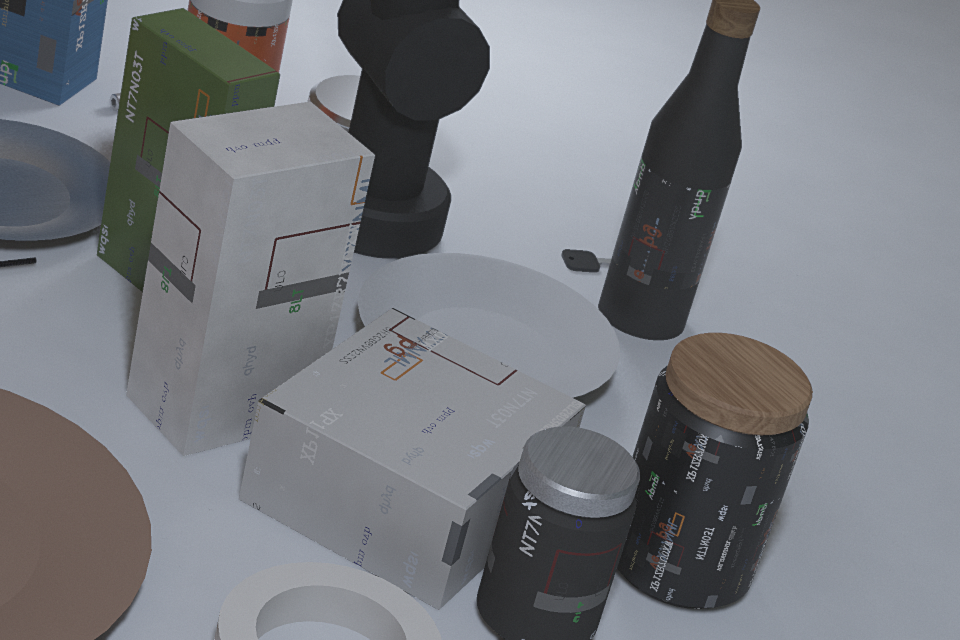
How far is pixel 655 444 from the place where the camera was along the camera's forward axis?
1.157 metres

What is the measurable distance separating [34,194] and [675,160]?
16.28 inches

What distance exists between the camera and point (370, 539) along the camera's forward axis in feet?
3.771

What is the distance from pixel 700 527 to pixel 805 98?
2.436ft

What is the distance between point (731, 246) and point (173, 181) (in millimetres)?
531

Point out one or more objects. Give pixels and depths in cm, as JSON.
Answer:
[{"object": "key", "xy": [583, 260], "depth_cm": 149.4}]

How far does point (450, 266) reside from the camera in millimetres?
1416

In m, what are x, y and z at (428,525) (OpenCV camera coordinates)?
(-0.027, 0.106, 1.126)

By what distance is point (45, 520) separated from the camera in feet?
3.700

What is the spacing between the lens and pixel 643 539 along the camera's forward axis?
3.863 feet

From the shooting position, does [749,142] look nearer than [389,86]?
No

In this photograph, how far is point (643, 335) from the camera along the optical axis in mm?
1427

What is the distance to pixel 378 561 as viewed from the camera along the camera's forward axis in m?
1.152

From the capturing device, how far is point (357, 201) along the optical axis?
118.5 cm

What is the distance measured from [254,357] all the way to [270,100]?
0.533 ft

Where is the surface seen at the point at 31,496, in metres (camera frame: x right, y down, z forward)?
(-0.236, 0.093, 1.142)

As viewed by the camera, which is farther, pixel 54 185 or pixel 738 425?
pixel 54 185

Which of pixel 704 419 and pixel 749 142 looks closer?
pixel 704 419
